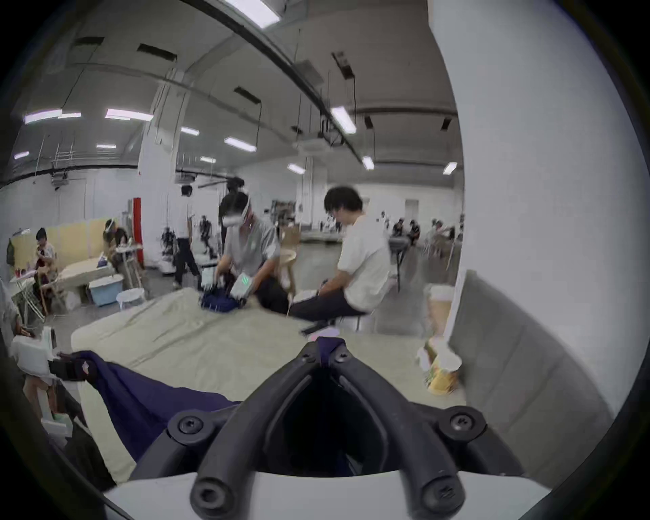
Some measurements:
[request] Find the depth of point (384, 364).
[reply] Around 70.4 cm.
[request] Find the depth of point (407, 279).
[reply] Around 368.6 cm.
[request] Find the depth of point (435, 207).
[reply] Around 747.8 cm.
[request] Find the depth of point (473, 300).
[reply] Around 60.7 cm.
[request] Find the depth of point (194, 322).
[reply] Around 90.3 cm.
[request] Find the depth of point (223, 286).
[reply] Around 127.6 cm.
